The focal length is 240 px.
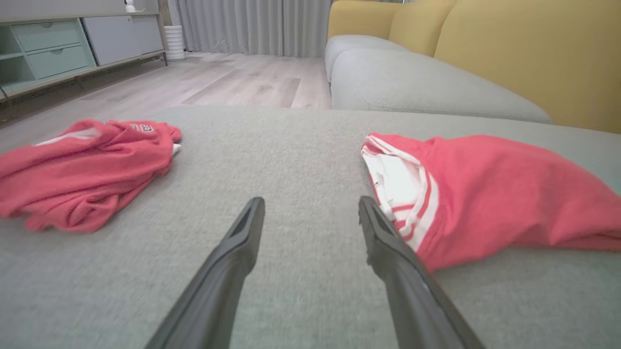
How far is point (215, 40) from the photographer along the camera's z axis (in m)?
3.29

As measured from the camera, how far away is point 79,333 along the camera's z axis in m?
0.13

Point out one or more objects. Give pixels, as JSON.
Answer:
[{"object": "low cabinet", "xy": [48, 53]}]

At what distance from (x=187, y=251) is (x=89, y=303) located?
6.4 cm

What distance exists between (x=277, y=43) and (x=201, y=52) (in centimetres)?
111.4

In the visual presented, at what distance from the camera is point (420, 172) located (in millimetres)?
190

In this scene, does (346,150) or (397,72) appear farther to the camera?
(397,72)

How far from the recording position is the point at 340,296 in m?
0.15

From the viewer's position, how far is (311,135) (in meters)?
0.32

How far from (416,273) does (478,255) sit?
0.396 ft

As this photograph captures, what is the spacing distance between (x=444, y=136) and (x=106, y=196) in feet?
1.26

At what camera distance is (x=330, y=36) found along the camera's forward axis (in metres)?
2.58

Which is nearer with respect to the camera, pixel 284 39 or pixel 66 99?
pixel 66 99

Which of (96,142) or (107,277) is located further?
(96,142)

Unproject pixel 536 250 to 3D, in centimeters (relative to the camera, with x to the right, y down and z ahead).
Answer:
(17.6, 5.1, 17.9)

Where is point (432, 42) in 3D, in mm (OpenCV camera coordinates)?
(770, -911, 1484)

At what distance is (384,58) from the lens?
1.07 metres

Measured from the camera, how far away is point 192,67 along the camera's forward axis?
2498 millimetres
